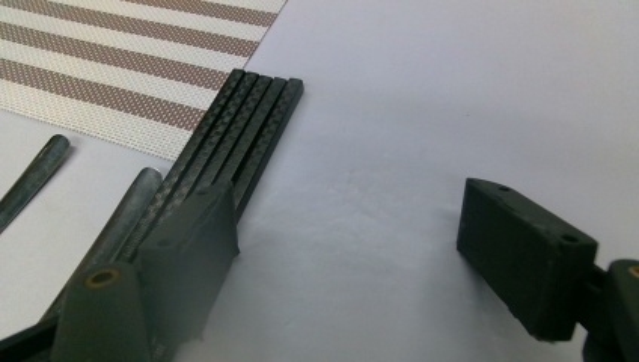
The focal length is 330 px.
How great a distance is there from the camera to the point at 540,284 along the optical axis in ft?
0.204

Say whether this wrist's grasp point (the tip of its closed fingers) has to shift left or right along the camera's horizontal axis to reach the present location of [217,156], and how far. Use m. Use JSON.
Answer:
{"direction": "left", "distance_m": 0.046}

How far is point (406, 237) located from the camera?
0.107 m

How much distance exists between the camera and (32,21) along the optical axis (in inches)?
6.84

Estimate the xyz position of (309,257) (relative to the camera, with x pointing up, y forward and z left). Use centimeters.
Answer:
(-2.5, 10.5, 0.3)

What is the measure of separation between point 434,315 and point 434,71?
0.329 ft

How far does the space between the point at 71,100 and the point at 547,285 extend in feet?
0.598

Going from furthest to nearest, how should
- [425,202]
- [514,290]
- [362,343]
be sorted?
[425,202] → [362,343] → [514,290]

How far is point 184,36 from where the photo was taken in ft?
0.529

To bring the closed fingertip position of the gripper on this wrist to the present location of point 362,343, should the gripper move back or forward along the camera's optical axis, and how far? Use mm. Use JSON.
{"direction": "back", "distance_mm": 20}

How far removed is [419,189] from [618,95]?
0.095 metres

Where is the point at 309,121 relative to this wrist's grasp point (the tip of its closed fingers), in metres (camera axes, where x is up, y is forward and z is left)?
(0.030, 0.020, 0.012)

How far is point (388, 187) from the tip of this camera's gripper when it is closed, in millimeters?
17

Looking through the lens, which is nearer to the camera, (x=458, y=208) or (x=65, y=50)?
(x=458, y=208)

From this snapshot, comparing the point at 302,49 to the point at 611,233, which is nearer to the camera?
the point at 611,233

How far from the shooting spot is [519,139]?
12.3 cm

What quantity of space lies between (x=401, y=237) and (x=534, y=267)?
0.046 m

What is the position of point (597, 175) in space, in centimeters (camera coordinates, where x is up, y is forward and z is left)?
(0.1, 11.4, -9.8)

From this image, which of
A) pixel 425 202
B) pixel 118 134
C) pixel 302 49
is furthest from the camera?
pixel 302 49

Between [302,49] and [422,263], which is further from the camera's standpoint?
[302,49]

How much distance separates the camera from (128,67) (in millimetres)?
153

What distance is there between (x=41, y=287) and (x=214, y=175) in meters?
0.064

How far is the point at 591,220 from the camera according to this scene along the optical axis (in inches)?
4.20

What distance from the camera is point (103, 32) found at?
0.167m

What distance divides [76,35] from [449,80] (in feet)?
0.607

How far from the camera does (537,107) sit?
130 millimetres

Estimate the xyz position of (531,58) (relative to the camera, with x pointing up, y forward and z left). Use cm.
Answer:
(5.4, 14.4, -9.4)
